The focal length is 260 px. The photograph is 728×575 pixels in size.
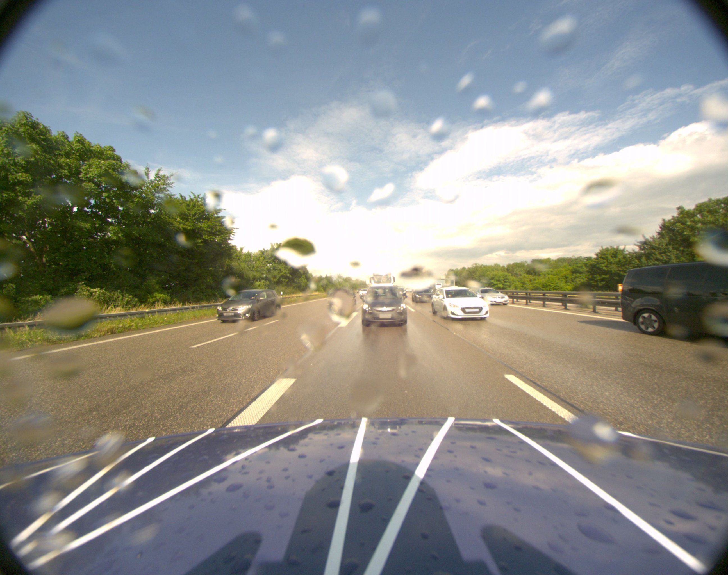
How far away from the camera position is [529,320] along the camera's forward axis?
37.4ft

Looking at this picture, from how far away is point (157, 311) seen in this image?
1282cm

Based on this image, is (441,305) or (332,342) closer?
(332,342)

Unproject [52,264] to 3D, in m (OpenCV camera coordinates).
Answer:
(-16.47, -1.37, 13.46)

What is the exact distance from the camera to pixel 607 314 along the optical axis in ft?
27.3

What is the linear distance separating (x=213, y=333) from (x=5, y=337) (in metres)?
5.21

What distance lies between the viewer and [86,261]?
12590 mm

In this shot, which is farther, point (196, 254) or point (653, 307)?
point (196, 254)

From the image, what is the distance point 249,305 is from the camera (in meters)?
12.4

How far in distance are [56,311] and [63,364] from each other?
26.2 ft

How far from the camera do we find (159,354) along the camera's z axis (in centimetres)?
694

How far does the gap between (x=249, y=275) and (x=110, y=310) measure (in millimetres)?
15097

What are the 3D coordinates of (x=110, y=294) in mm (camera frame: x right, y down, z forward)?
(-13301, 245, 13357)

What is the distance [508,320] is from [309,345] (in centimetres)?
898

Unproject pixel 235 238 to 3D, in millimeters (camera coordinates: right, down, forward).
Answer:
(-11033, -4413, 21664)

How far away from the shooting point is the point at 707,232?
29730 mm

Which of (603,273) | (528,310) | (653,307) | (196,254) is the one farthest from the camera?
(603,273)

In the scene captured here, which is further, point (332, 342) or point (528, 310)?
point (528, 310)

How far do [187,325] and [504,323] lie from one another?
591 inches

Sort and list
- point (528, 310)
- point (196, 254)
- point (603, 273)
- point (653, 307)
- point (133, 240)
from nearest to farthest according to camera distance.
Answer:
point (653, 307) < point (528, 310) < point (133, 240) < point (196, 254) < point (603, 273)

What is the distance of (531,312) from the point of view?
555 inches

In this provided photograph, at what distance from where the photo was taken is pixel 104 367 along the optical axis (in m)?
5.77

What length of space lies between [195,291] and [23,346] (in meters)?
12.6
